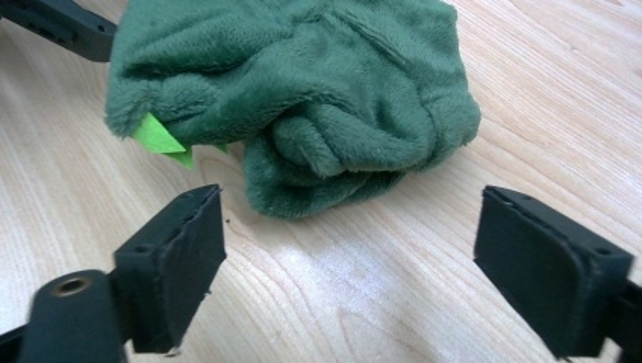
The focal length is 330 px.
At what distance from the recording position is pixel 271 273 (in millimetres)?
137

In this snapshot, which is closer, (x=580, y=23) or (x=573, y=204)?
(x=573, y=204)

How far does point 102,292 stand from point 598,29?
29.2 cm

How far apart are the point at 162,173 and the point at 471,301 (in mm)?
150

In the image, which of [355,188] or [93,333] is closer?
[93,333]

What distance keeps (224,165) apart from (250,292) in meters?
0.062

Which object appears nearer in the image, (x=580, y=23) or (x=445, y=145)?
(x=445, y=145)

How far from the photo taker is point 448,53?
13.8cm

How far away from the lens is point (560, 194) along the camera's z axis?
156 mm

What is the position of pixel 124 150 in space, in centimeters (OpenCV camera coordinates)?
(-9.8, -1.6, 16.5)

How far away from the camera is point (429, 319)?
0.129 meters

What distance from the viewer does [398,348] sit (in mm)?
124

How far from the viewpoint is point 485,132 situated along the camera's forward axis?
6.77 inches

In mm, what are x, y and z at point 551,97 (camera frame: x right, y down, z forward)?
(131, -48, 184)

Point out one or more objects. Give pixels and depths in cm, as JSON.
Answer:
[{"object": "bright green tag", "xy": [161, 138], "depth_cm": 11.3}, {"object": "cloth", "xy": [303, 97], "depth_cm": 10.5}]

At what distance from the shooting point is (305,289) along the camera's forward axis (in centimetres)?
13.4

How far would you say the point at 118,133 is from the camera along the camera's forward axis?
0.113 metres

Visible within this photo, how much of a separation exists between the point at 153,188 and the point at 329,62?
101 mm
